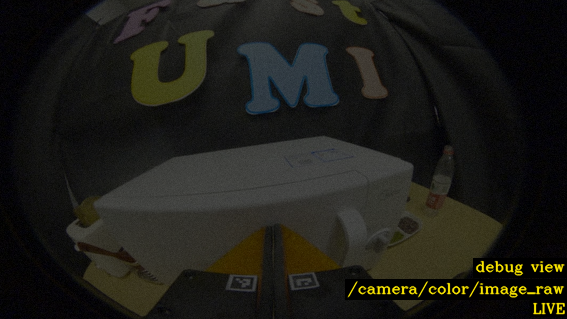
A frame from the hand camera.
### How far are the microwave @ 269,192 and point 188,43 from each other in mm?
around 678 millimeters

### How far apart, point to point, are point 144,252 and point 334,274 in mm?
around 236 millimeters

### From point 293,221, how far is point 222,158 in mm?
around 215 millimeters

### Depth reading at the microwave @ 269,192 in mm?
around 157 millimeters

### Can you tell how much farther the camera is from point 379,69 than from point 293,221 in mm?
around 511 millimeters

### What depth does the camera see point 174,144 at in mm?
around 488 millimeters

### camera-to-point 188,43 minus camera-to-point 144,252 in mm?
around 282 millimeters

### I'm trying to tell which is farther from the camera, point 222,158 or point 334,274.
point 222,158

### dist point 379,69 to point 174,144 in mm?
around 1011 millimeters

